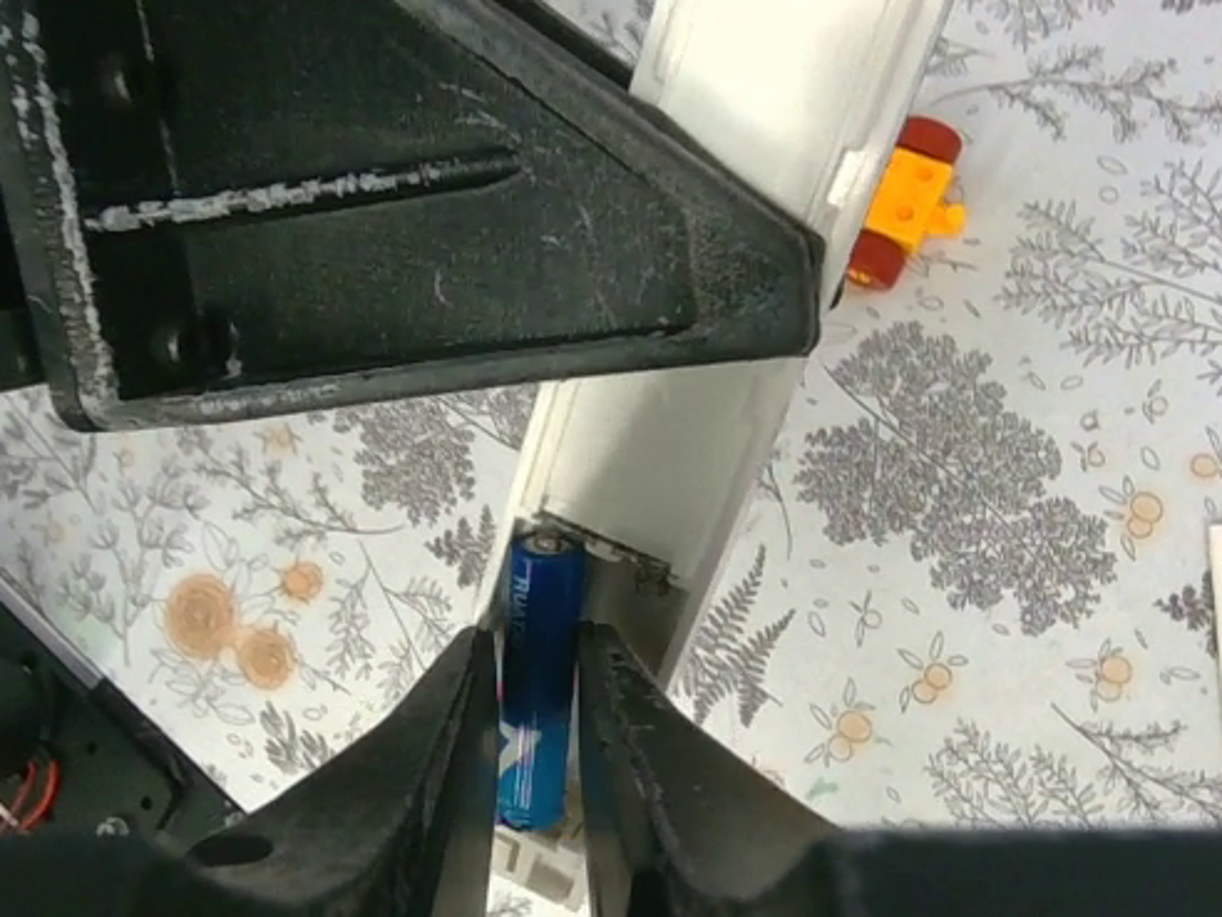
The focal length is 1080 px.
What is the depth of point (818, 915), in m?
0.03
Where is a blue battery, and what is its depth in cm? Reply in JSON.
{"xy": [550, 570], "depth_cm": 13.7}
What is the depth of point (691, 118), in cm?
11.6
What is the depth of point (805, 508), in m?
0.43
